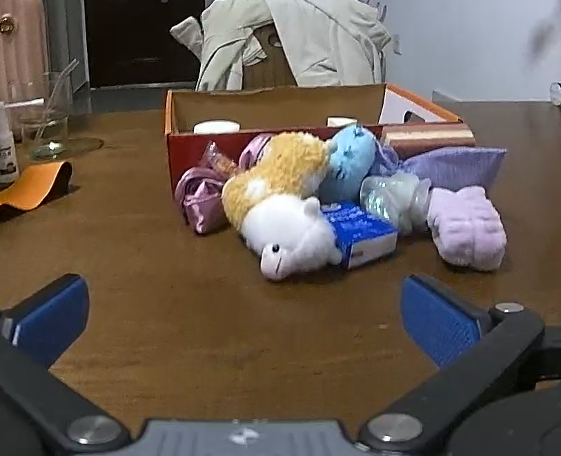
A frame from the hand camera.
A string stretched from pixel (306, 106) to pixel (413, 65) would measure 144 centimeters.
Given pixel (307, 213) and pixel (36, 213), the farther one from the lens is pixel (36, 213).
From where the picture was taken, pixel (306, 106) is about 74 centimeters away.
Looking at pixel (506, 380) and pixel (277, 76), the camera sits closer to pixel (506, 380).
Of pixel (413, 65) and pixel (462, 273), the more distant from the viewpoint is pixel (413, 65).
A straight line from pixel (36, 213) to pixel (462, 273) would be 41 centimeters long.
